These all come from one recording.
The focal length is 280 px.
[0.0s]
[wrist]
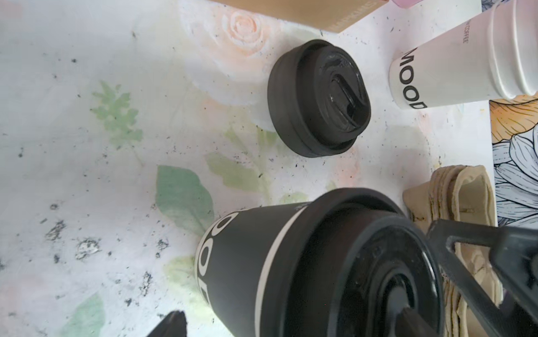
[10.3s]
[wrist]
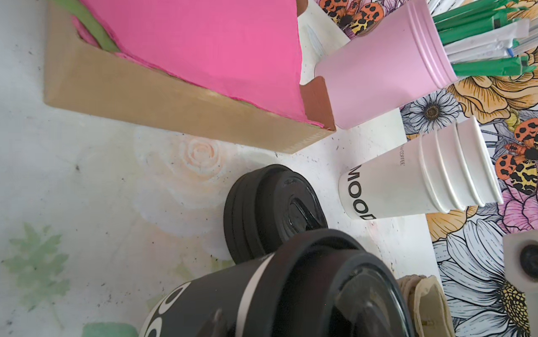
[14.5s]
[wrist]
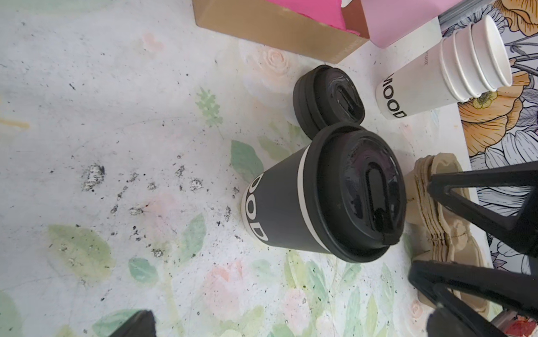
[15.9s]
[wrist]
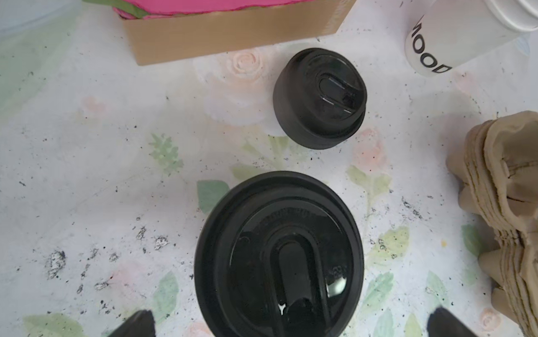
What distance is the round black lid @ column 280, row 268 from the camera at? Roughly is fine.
13 cm
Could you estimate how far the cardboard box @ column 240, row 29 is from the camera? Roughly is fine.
25 cm
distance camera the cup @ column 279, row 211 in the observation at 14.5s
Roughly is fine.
19 cm
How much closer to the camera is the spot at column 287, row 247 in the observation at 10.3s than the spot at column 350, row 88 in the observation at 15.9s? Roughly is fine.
17 cm
